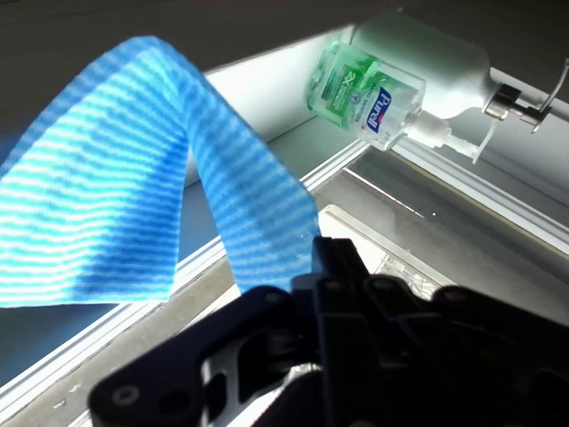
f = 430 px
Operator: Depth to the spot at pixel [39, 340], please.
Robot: 9.3 in.
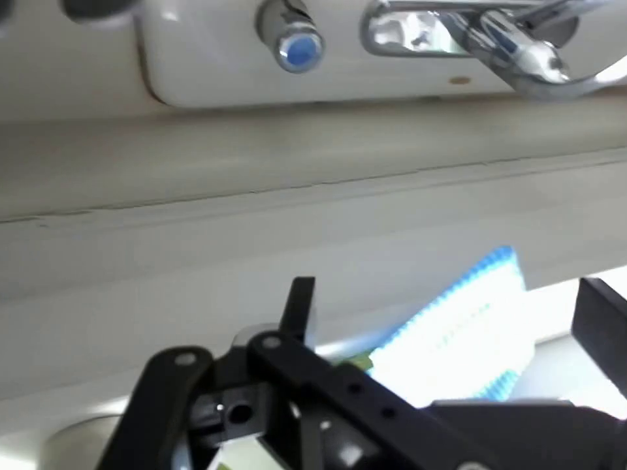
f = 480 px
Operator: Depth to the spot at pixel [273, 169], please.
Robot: 17.1 in.
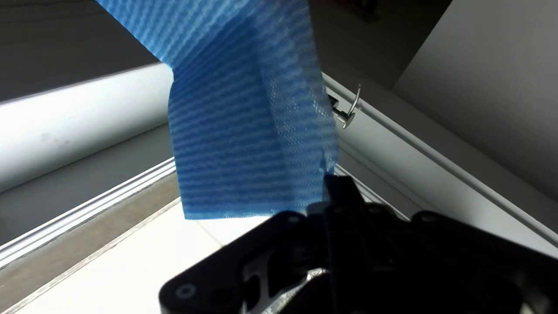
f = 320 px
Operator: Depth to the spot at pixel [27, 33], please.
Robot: 14.6 in.
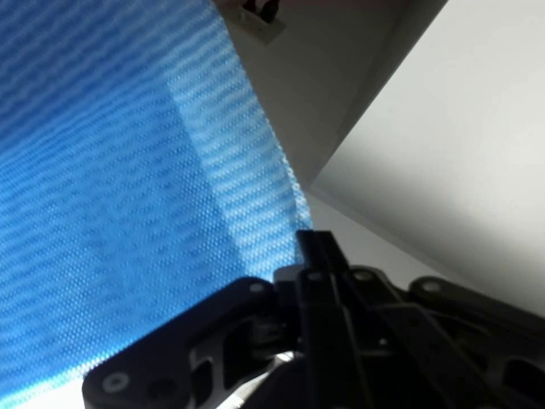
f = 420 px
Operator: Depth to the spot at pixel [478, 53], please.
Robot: 15.2 in.
